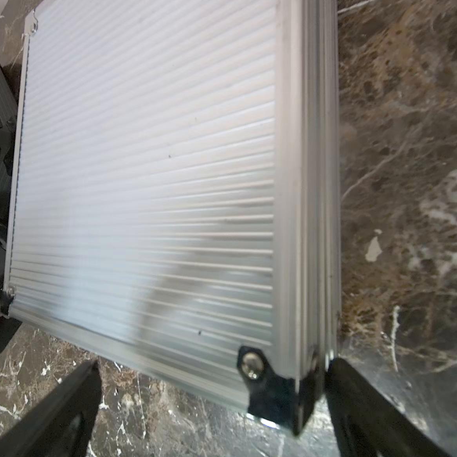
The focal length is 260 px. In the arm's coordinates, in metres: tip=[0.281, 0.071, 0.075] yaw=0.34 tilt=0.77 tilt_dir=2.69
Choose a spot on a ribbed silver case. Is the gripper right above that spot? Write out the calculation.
Ribbed silver case: pixel (172, 235)
Where the gripper would land: (212, 374)
Error right in the image ≈ -0.018 m
Error up in the image ≈ 0.047 m
Image right, in the arm's axes = (cos(yaw), sin(yaw)) = (cos(0.34), sin(0.34)) = (0.943, 0.333)
Image up, in the arm's axes = (-sin(yaw), cos(yaw)) = (-0.333, 0.943)
Move = error right × image right + error up × image up = -0.018 × (0.943, 0.333) + 0.047 × (-0.333, 0.943) = (-0.033, 0.038) m
Target = tip + move = (0.281, 0.071) + (-0.033, 0.038) = (0.248, 0.109) m
Length of the move = √((-0.033)² + 0.038²) = 0.050 m
Lined up (within 0.02 m)? 0.050 ≥ 0.02, so no
